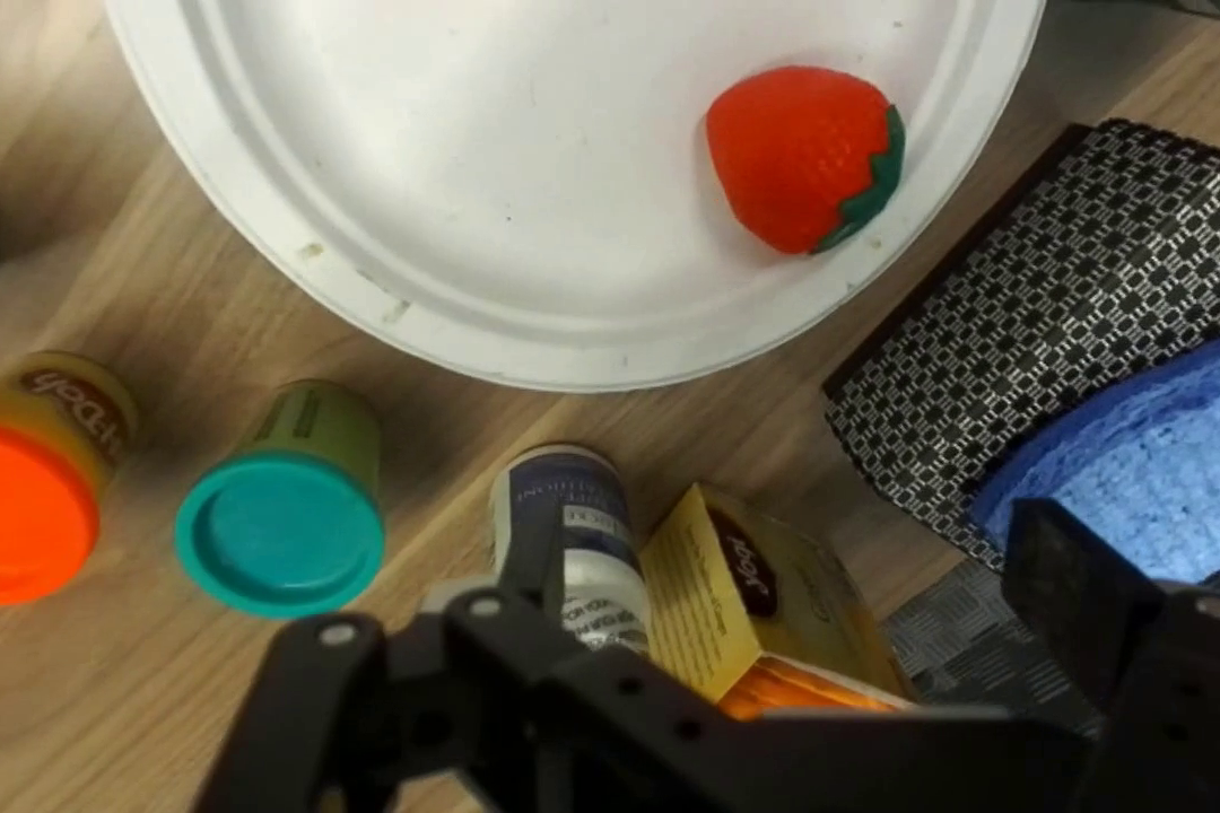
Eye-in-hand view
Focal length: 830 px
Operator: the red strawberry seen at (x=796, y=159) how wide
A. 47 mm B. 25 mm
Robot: A. 47 mm
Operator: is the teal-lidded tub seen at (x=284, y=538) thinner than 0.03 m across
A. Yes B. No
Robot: B. No
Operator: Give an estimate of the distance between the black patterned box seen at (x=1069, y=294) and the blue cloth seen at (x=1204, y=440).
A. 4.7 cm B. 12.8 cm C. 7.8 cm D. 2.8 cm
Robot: A. 4.7 cm
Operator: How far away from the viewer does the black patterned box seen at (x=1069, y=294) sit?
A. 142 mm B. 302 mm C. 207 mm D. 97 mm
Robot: C. 207 mm
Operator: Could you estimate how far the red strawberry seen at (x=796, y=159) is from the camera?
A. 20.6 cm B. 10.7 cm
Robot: A. 20.6 cm
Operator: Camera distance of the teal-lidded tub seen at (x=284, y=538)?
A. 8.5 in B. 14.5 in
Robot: A. 8.5 in
